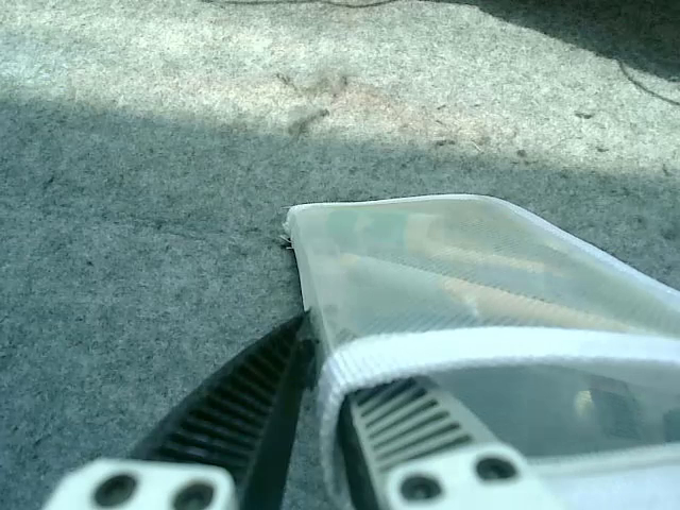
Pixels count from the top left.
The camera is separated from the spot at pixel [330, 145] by 13 inches.
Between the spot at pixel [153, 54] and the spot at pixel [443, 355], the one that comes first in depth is the spot at pixel [443, 355].
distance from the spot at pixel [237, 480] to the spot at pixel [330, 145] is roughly 10 inches
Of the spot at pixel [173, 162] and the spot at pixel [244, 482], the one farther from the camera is the spot at pixel [173, 162].
